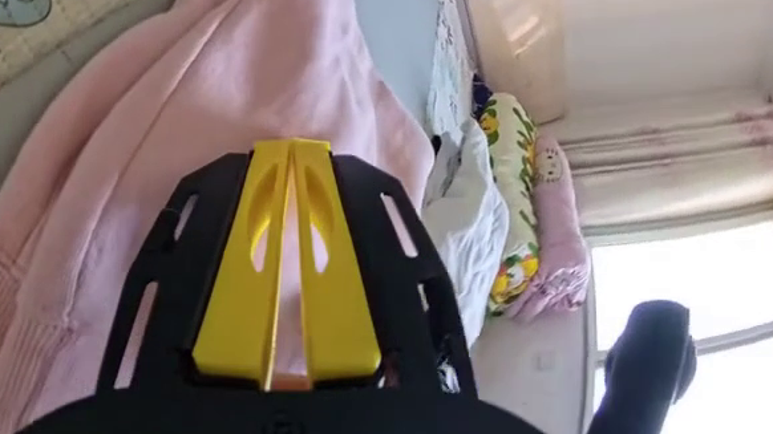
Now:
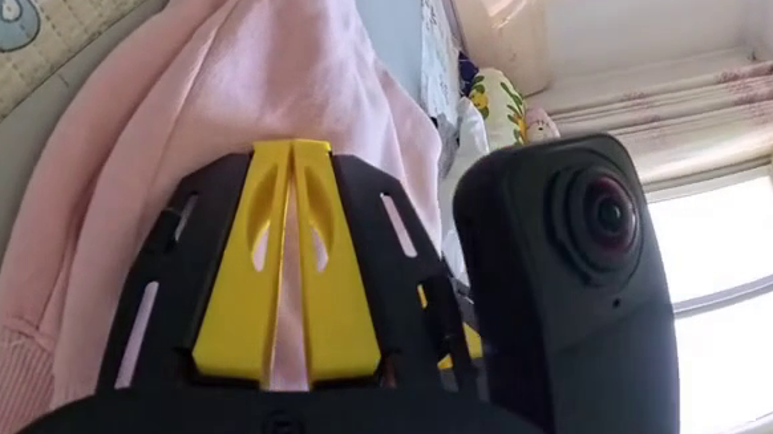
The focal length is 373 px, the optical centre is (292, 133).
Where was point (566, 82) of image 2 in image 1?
[580, 113]
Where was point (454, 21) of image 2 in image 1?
[472, 43]
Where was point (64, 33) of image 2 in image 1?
[72, 17]
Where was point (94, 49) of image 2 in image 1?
[97, 32]
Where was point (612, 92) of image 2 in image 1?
[626, 125]
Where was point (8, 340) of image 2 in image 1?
out of view
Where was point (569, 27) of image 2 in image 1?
[586, 56]
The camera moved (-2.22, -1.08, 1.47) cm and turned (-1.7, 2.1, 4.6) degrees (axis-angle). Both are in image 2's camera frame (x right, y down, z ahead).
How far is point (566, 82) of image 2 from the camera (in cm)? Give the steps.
In image 1: (580, 113)
Lens distortion: too large to triangulate
Estimated depth ≈ 233.1 cm
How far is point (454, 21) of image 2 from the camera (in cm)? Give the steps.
In image 1: (472, 43)
Lens distortion: too large to triangulate
Estimated depth ≈ 221.3 cm
